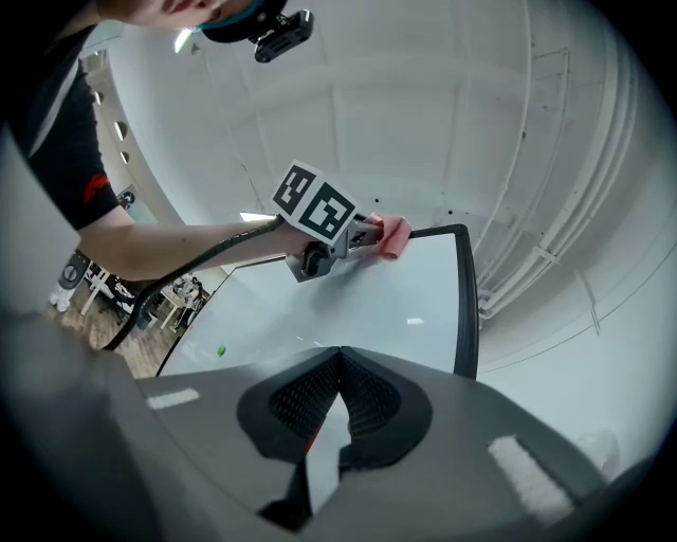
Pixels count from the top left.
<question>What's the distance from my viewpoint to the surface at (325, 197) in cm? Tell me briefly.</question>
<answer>Roughly 17 cm.</answer>
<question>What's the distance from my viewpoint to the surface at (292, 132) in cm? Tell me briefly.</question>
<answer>Roughly 195 cm.</answer>
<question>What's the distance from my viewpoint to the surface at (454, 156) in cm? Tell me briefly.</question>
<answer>Roughly 139 cm.</answer>
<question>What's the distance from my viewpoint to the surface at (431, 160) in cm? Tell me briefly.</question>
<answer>Roughly 157 cm.</answer>
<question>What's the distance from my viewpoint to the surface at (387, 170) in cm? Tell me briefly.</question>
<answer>Roughly 190 cm.</answer>
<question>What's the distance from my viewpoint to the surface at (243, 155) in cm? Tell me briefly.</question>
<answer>Roughly 251 cm.</answer>
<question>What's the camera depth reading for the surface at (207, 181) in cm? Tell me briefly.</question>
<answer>Approximately 260 cm.</answer>
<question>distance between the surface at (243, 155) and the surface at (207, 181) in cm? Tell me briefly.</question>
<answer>Looks like 101 cm.</answer>
